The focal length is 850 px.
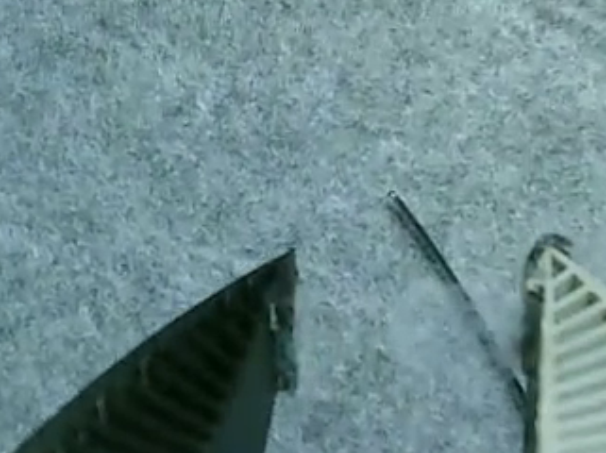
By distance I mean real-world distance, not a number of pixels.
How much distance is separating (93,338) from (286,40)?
0.077 m

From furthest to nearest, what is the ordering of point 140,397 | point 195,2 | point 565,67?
point 195,2, point 565,67, point 140,397

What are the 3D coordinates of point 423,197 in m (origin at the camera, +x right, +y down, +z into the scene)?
(0.024, -0.006, 0.171)

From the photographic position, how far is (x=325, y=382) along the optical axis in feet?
0.578

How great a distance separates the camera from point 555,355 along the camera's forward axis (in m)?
0.106

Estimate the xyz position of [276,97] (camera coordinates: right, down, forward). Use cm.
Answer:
(-0.6, -2.7, 17.9)

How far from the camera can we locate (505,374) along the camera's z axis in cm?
16.7

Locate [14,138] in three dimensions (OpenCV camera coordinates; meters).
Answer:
(-0.066, -0.020, 0.196)

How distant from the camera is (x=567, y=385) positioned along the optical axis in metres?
0.100

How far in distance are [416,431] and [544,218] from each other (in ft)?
0.160

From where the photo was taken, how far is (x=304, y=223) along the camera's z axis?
177mm

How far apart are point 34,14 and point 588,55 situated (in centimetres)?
12.2

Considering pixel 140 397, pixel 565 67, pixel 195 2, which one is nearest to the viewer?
pixel 140 397

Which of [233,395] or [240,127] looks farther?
[240,127]

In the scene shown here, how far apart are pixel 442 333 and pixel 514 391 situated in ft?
0.057

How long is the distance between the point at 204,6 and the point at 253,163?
36mm

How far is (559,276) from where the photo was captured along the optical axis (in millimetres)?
122

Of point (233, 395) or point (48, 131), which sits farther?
point (48, 131)

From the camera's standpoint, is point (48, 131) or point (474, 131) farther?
point (48, 131)

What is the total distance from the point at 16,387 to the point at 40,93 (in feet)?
0.217

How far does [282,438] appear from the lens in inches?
7.03

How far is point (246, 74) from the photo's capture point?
181mm

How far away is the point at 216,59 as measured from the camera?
183 mm
